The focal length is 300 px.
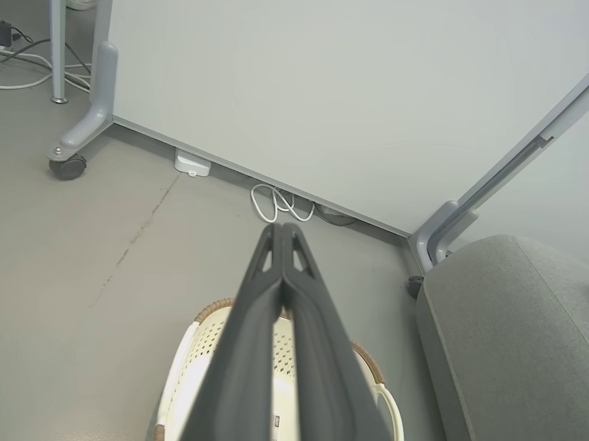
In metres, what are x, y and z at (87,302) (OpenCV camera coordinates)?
(-0.345, 0.137, 0.489)

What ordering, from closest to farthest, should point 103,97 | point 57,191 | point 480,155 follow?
point 57,191
point 103,97
point 480,155

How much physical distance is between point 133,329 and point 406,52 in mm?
742

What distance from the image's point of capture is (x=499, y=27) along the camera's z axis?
1.876ft

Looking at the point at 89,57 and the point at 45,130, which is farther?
the point at 89,57

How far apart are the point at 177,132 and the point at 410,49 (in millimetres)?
575

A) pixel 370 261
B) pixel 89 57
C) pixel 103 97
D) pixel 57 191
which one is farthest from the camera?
pixel 89 57

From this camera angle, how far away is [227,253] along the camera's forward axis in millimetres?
688

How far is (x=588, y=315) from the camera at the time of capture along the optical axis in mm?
452

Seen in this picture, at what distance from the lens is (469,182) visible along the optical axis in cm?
82.1

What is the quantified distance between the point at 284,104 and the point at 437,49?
0.343 m

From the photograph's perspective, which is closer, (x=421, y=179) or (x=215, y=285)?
(x=215, y=285)

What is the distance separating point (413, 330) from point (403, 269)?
21.5 centimetres

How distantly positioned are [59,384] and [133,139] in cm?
62.6

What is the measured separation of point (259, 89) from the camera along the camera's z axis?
0.673 metres

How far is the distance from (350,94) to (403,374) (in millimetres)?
643

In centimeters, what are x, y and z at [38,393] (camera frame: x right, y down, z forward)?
(-34.4, 23.4, 38.5)

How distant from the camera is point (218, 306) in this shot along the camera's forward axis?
41.7 centimetres

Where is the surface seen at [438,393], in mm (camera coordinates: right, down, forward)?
(285, 342, 592)

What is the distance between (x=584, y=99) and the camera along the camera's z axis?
2.158 ft

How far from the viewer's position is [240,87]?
2.199ft

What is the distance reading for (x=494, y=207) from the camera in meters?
0.875

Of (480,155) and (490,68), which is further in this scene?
(480,155)
